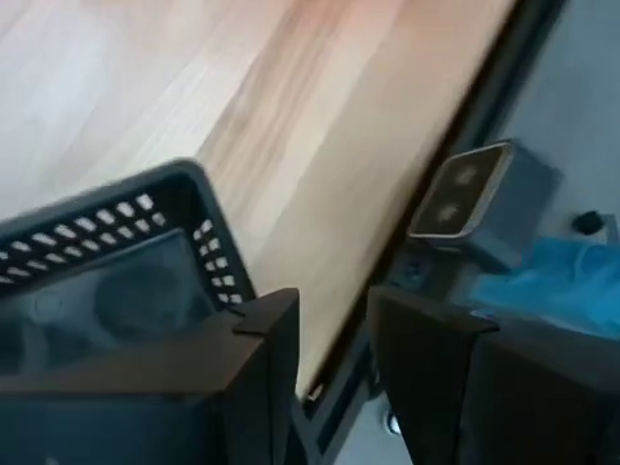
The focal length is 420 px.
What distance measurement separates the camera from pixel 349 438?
0.700ft

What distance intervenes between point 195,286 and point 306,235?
0.060 metres

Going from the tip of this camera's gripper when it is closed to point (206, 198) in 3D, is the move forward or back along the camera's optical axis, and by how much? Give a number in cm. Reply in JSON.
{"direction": "forward", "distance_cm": 2.9}

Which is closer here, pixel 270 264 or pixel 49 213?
pixel 49 213

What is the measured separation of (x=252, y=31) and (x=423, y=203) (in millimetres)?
122

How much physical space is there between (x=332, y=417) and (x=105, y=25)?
22.1 cm

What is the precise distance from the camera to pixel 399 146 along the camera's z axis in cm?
22.7

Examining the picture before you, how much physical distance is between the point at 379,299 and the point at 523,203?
10.7 cm

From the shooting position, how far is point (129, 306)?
0.604 feet

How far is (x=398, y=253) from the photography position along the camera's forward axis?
0.217 m

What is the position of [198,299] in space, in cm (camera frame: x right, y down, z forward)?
(-5.2, 3.1, 19.2)

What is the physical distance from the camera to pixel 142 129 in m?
0.195

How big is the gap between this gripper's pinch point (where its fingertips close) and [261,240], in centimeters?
10.2

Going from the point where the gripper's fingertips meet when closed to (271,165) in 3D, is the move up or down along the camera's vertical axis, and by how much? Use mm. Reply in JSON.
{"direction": "up", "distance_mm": 53}

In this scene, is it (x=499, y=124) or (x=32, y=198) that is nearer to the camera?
(x=32, y=198)

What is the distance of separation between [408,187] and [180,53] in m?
0.135

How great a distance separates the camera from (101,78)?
19.1 cm

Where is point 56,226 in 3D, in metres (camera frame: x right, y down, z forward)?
(-0.083, -0.002, 0.132)

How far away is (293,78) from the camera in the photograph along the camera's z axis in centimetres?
21.5

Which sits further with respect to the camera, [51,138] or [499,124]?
[499,124]

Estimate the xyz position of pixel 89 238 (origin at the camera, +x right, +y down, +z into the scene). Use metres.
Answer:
(-0.086, 0.002, 0.159)

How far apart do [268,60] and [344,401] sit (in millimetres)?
177

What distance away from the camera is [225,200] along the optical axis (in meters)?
0.203

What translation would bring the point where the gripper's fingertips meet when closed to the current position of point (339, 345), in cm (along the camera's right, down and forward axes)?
(1.0, 3.8, 10.5)

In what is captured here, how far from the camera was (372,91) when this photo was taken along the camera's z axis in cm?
22.5

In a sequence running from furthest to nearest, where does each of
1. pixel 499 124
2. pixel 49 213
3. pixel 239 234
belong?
pixel 499 124
pixel 239 234
pixel 49 213

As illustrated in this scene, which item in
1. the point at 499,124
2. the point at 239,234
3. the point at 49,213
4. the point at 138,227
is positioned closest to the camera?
the point at 49,213
